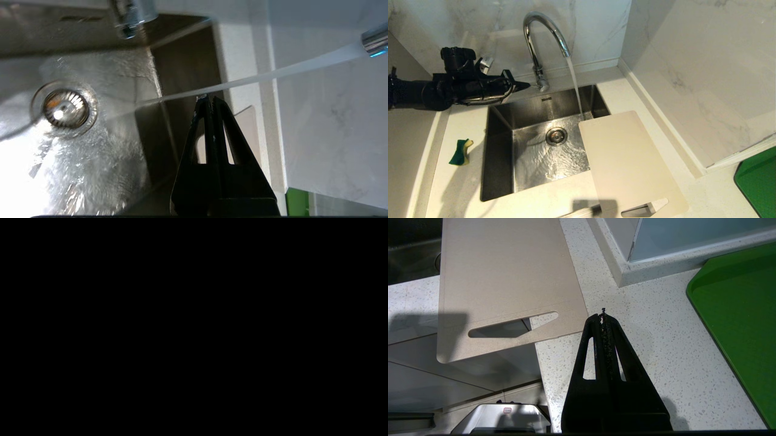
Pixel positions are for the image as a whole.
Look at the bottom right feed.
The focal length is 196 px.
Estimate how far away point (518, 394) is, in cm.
107.3
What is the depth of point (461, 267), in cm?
34.4
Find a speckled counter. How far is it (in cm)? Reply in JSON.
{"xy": [661, 345], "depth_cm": 30.8}
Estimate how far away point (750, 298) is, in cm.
34.2
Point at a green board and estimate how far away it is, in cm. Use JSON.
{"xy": [739, 299], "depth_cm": 34.1}
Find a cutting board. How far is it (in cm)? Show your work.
Pixel: (506, 275)
Edge pixels: (439, 290), (581, 290)
Apparent span = 581 - 439 = 142 px
Physical span ≈ 24.1 cm
Depth = focal length * physical span / apparent span = 196 * 24.1 / 142 = 33.3 cm
